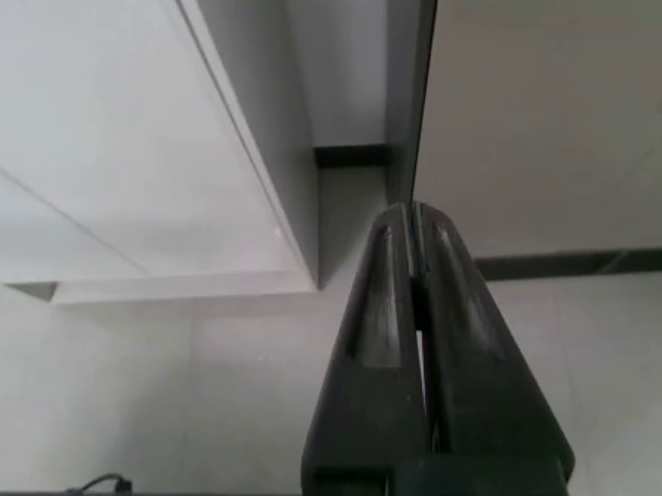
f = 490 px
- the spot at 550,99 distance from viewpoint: 54.5 centimeters
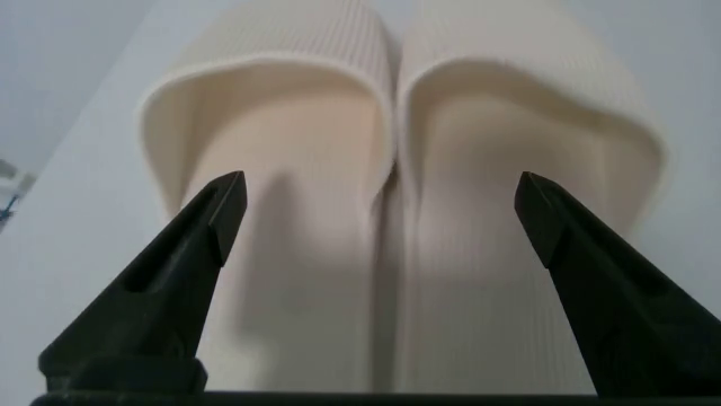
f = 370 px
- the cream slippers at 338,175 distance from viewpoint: 16.6 centimeters
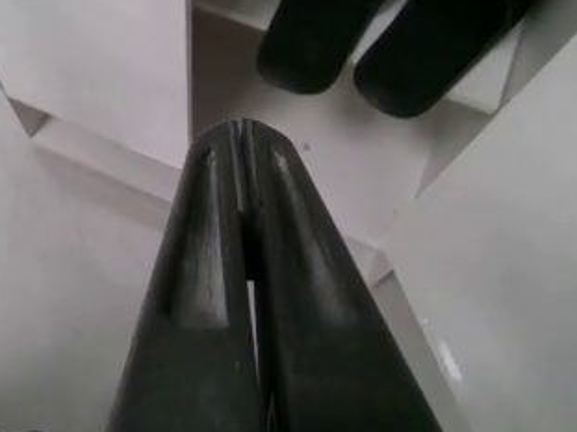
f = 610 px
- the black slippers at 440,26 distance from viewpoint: 59.3 centimeters
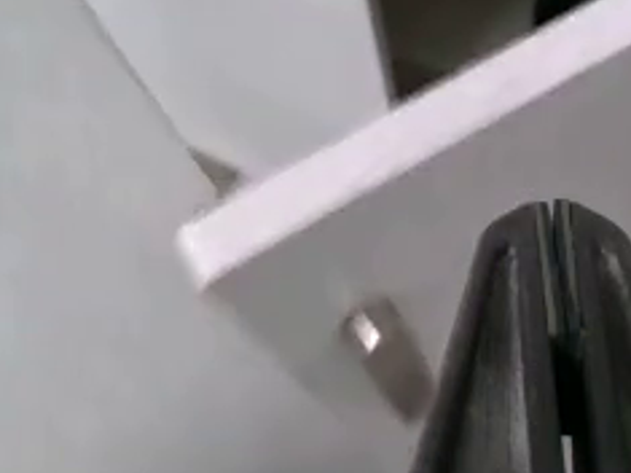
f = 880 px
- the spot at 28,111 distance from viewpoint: 123.0 centimeters
